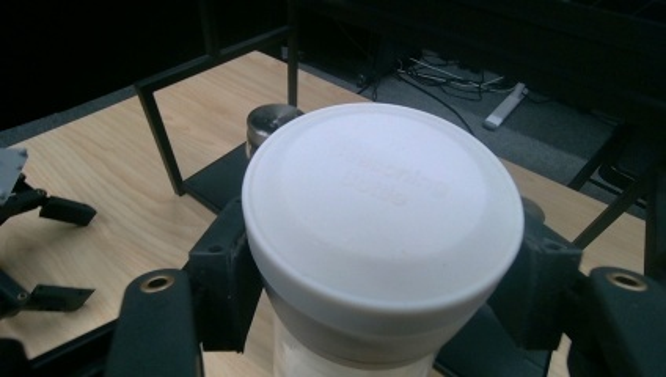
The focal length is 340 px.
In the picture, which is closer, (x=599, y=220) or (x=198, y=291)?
(x=198, y=291)

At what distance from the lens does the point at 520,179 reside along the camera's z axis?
46.0cm

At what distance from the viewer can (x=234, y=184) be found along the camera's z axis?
387 millimetres

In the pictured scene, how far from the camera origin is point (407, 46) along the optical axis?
2116 mm

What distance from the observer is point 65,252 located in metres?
0.319

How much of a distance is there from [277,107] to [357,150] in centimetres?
25.7

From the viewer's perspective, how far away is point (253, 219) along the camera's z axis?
0.209ft

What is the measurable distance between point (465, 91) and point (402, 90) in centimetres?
40.9

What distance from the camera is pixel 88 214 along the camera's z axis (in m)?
0.333

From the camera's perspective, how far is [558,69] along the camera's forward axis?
0.877 feet

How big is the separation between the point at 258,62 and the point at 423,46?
40.2cm

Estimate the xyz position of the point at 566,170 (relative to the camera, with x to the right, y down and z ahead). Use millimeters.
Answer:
(1107, -87, 1610)

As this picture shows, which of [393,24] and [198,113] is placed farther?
[198,113]

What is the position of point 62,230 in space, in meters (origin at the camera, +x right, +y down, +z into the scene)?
(-0.269, 0.041, 0.337)

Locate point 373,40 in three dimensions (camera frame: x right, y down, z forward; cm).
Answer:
(21.1, -78.0, 178.8)

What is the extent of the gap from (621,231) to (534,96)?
2062mm

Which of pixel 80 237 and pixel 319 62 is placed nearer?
pixel 80 237

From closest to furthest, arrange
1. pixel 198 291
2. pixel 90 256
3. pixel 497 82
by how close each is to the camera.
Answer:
pixel 198 291, pixel 90 256, pixel 497 82

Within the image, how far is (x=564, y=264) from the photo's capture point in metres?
0.068

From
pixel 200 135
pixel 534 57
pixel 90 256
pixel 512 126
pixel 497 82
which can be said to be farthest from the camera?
pixel 497 82

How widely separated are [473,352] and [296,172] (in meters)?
0.278

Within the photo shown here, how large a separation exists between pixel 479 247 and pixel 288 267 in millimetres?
34

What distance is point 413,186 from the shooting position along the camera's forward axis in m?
0.069
